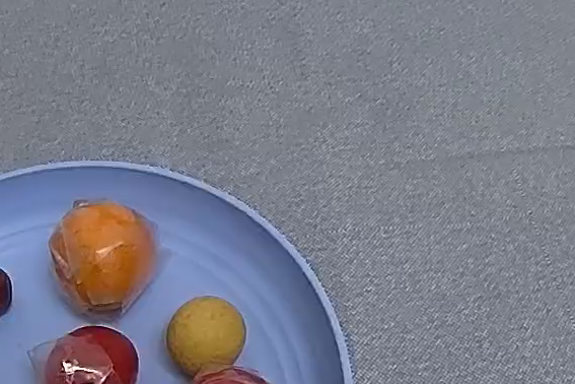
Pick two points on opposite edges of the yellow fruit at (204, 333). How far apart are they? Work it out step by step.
True span ≈ 2.6 cm
Endpoints: (167, 346), (242, 321)
Apparent span = √((242 - 167)² + (346 - 321)²) = 79 px
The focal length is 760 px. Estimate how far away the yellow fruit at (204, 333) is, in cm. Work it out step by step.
Depth = focal length · true span / apparent span = 760 · 2.6 / 79 = 25.0 cm
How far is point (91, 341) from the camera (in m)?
0.235
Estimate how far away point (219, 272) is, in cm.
27.0
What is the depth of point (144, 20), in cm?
37.5
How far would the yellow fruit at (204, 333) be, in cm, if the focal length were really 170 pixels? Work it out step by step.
Depth = focal length · true span / apparent span = 170 · 2.6 / 79 = 5.6 cm
